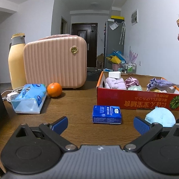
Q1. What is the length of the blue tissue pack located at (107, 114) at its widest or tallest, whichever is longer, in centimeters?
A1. Roughly 7.3 centimeters.

